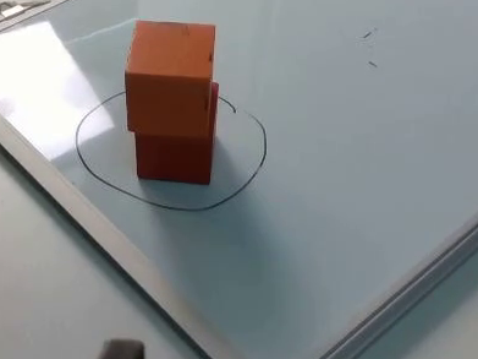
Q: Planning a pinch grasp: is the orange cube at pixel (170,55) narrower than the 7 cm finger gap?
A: yes
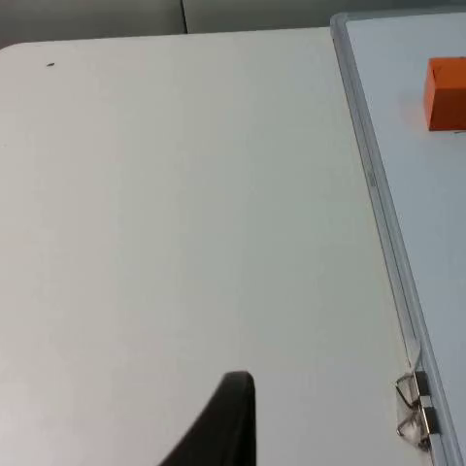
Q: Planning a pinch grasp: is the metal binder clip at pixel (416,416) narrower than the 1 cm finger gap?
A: no
